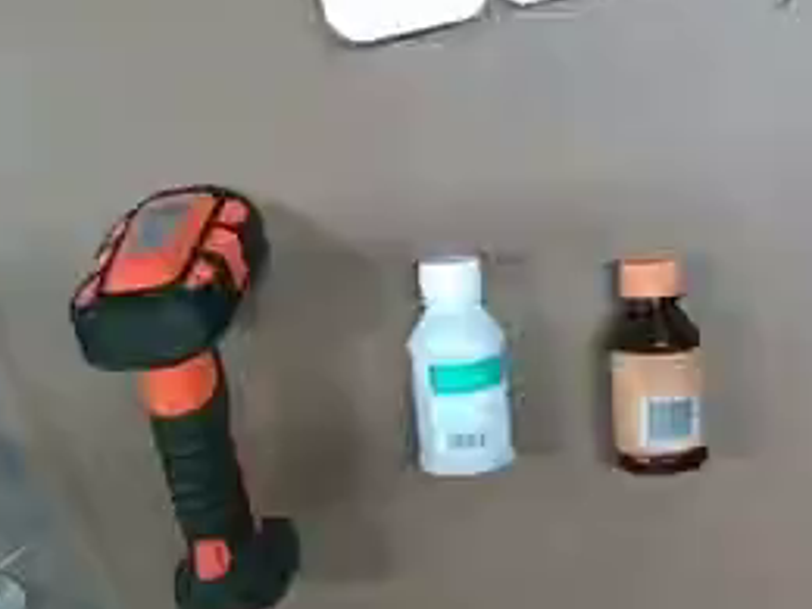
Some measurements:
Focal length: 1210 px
> Going to the white bottle @ (454, 345) after the amber-brown bottle @ (654, 338), would the gripper head right or left?
left
> Would cropping away the right half of this picture keep the amber-brown bottle @ (654, 338) in view?
no
